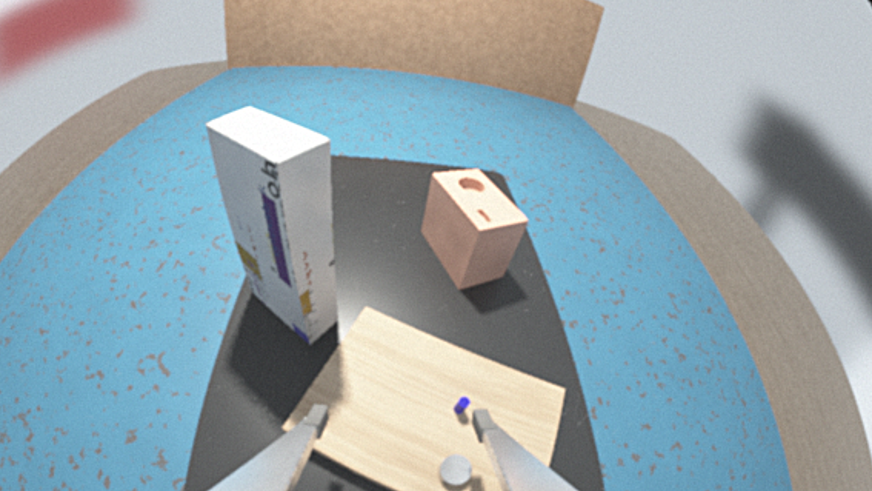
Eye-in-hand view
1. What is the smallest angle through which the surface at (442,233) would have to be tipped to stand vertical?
0 degrees.
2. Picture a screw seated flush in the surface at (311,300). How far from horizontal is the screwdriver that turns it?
0 degrees.
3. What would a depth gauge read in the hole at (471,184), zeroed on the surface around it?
0.4 inches.
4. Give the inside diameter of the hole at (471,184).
1.0 inches.
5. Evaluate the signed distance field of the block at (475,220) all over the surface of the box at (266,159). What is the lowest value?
4.1 inches.
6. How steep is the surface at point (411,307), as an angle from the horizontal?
0 degrees.
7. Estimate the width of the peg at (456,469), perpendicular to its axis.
0.7 inches.
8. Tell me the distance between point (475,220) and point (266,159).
6.2 inches.
